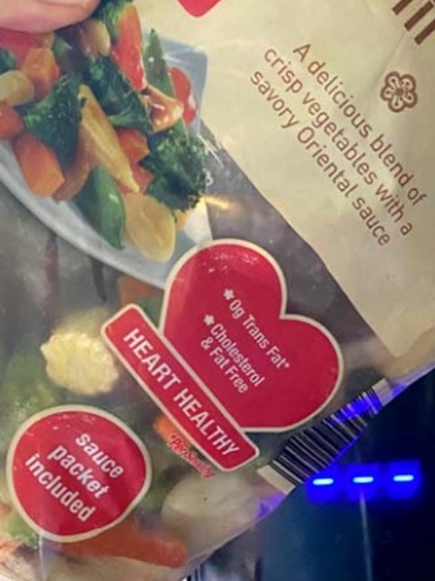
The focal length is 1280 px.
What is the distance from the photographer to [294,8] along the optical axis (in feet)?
1.22

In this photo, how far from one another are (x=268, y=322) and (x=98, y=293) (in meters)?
0.05

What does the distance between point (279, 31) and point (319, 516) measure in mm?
201

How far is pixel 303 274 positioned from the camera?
38 centimetres

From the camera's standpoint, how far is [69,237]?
39cm

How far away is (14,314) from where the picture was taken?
40cm

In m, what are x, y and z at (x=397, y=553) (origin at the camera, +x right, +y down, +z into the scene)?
(0.07, 0.10, 0.50)

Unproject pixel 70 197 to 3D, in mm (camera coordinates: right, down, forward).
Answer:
(-43, -27, 390)

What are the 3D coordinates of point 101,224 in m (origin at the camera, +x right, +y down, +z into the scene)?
(-0.03, -0.02, 0.39)

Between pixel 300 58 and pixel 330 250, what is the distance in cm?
5

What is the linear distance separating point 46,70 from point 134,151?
1.4 inches

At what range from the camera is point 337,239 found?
0.38m

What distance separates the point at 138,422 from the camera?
0.39 meters

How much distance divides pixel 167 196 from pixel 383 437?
15 cm

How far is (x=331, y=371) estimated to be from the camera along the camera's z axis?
1.27 ft

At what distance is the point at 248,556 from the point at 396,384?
0.42ft

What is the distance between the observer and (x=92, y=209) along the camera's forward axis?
0.39 meters

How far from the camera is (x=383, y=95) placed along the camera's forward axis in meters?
0.37
